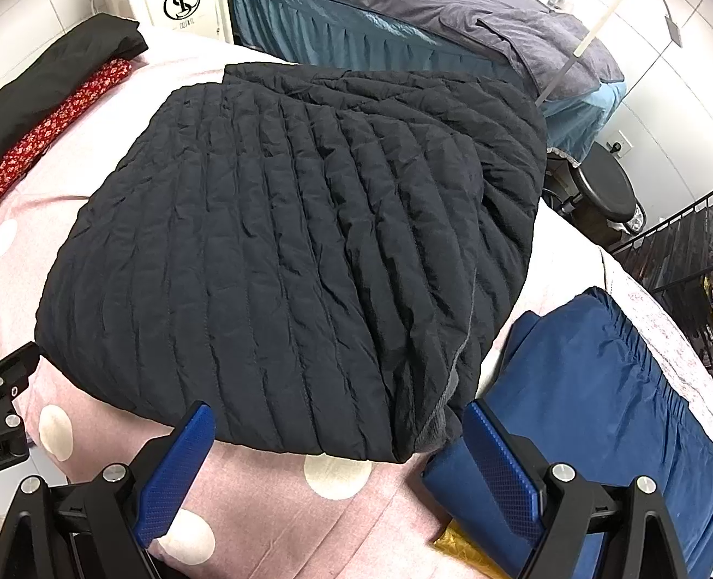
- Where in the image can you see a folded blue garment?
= <605, 424>
